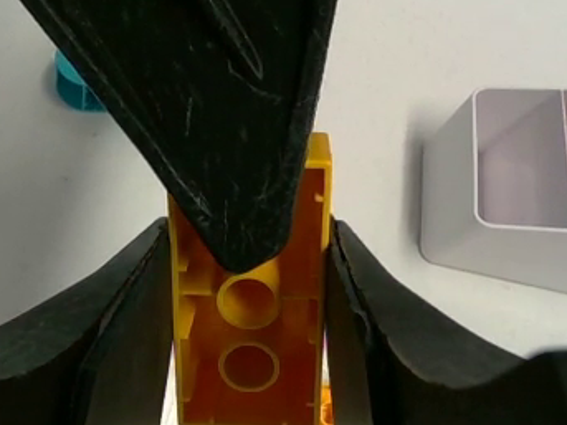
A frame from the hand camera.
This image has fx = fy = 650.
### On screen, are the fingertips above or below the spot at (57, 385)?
above

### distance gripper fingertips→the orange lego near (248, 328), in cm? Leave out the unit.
2.5

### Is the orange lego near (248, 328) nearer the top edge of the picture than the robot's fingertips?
no

